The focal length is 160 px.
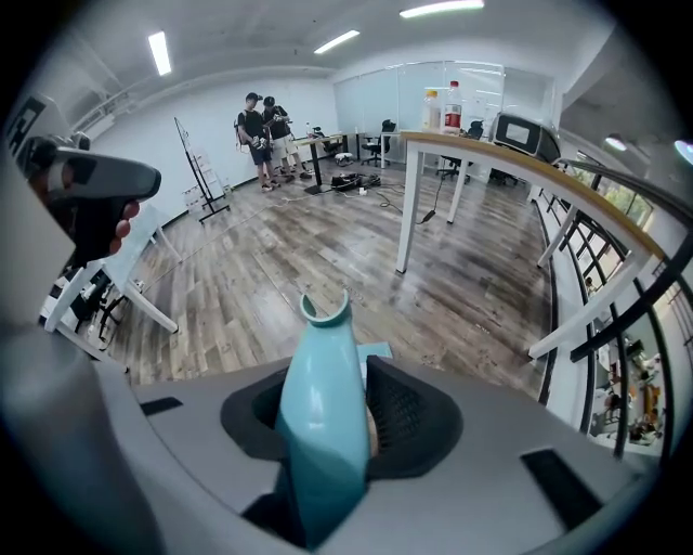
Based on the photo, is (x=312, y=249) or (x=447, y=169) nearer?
(x=312, y=249)

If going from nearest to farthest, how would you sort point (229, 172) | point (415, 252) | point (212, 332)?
point (212, 332) < point (415, 252) < point (229, 172)

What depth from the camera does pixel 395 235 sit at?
1318 millimetres

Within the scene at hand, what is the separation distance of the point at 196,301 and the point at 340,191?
7.058 ft

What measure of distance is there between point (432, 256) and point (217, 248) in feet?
6.912

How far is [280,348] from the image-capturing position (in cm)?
76.3

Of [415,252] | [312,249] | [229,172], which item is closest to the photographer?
[415,252]

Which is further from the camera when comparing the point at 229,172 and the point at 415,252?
the point at 229,172

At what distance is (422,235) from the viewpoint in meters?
1.286

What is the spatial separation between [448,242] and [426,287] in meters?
0.573

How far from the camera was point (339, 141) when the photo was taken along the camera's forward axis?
13.496 ft

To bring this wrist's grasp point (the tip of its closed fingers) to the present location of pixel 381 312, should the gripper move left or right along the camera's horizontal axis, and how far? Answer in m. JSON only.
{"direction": "right", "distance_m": 0.196}

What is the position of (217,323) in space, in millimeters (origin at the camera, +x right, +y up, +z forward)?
(-843, -310, 885)

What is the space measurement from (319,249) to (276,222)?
2.720 ft

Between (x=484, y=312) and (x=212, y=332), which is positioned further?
(x=212, y=332)

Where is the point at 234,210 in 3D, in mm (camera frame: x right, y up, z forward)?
(-1854, 1082, 2306)

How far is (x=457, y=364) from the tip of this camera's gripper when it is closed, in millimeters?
812

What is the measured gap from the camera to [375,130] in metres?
3.378

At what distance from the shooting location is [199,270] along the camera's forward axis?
130.0 cm

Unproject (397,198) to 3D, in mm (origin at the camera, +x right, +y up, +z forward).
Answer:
(635, 949, 1858)

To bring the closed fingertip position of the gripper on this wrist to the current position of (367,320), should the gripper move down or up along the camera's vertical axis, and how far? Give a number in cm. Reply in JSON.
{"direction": "down", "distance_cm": 17.7}

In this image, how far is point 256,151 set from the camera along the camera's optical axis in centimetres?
223.8

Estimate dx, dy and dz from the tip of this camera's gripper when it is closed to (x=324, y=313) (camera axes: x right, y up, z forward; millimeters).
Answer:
(-114, -154, 775)

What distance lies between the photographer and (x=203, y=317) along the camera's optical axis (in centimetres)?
92.7

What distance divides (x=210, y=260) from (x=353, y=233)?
57.50 inches

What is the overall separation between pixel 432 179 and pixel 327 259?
2.581m

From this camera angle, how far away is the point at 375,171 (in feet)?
9.632
